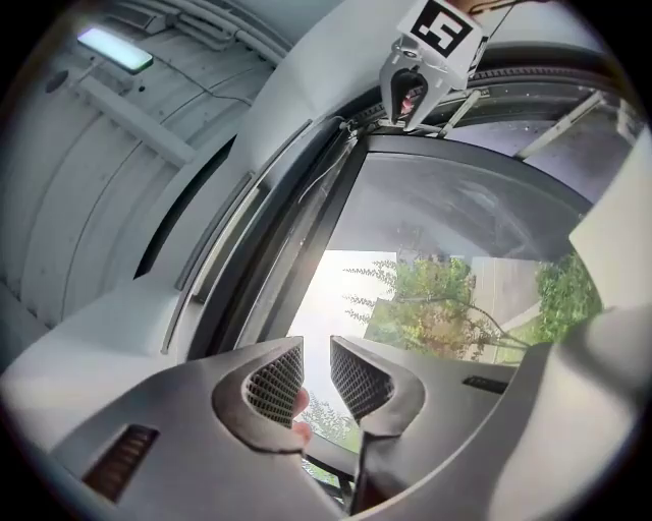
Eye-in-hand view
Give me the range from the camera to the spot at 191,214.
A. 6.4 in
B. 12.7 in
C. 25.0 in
C
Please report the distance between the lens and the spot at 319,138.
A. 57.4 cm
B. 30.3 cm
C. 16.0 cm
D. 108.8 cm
B
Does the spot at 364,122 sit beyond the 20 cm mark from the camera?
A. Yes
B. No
A
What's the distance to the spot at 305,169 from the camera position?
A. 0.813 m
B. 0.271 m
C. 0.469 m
B
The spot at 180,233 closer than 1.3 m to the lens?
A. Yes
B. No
A
